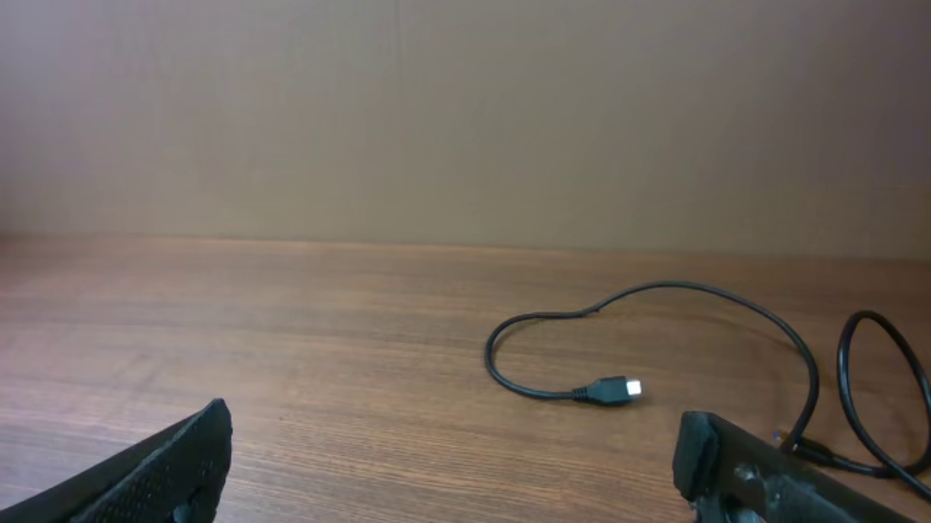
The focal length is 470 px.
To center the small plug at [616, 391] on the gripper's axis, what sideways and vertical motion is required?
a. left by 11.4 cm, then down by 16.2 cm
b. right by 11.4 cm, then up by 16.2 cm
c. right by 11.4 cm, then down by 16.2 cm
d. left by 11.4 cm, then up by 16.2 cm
c
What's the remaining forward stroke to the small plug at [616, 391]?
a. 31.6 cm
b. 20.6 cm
b
